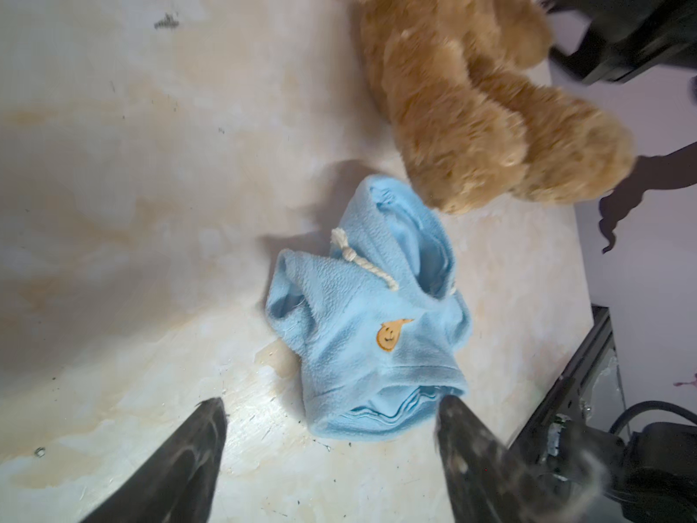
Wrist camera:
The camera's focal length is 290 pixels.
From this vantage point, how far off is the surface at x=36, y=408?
118 mm
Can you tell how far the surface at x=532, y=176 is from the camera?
173 mm
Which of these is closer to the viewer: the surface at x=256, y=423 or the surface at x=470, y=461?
the surface at x=470, y=461
